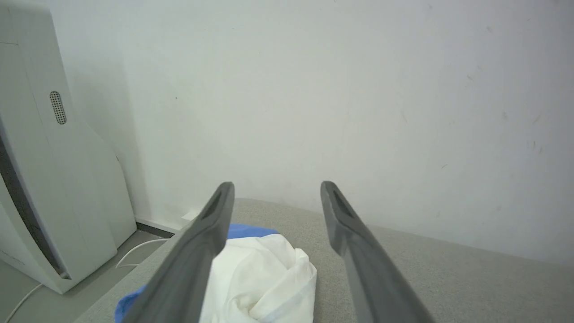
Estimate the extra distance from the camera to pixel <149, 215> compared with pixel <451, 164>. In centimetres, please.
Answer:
about 41.3 cm
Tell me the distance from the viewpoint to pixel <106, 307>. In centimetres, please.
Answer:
about 27.0 cm
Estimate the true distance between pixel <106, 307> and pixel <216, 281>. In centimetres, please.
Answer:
about 16.3 cm
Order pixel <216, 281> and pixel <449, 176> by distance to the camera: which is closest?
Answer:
pixel <216, 281>
